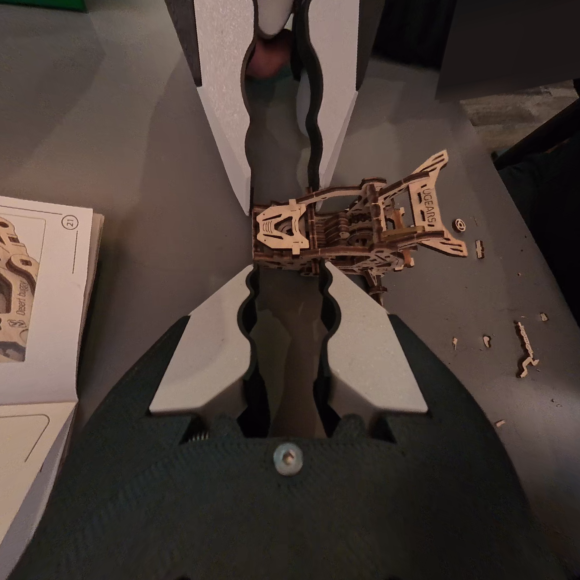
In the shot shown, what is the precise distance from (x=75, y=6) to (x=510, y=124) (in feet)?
8.228

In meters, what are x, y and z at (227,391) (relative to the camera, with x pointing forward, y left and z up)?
(0.066, 0.017, -0.028)

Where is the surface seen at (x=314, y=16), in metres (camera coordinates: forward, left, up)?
(0.110, -0.011, 0.123)

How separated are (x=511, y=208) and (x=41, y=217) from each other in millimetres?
399

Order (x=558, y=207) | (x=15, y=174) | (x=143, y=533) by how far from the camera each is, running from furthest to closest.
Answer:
(x=558, y=207)
(x=15, y=174)
(x=143, y=533)

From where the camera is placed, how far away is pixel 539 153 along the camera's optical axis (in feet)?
1.254

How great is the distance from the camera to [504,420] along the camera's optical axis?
195mm

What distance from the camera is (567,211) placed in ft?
0.840

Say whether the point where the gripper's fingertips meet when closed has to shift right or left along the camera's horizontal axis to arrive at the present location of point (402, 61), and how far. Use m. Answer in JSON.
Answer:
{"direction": "right", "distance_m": 0.125}

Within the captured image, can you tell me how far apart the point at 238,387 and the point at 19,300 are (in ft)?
0.343

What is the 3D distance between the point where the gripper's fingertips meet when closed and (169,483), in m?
0.120

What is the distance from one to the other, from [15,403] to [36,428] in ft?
0.058

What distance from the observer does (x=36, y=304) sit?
10.2cm

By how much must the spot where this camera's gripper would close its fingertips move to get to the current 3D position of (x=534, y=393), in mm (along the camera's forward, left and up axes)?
(62, -215, -106)

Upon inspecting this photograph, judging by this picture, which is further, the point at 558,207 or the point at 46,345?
the point at 558,207

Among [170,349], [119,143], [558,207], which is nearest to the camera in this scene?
[170,349]

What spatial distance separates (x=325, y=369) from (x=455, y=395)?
0.115 ft

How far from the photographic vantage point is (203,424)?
6.4cm

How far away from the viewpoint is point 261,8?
12.3 cm

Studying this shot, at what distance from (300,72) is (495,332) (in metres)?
0.254

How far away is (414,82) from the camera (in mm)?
271

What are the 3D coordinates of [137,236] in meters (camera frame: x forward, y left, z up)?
(0.137, 0.086, 0.030)

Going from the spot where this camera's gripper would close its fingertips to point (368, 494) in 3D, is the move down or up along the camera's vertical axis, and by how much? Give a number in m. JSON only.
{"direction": "down", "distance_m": 0.053}

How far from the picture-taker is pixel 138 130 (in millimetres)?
152

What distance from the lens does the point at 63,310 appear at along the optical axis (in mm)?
105

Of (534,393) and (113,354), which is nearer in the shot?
(113,354)

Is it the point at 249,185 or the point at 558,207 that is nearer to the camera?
the point at 249,185
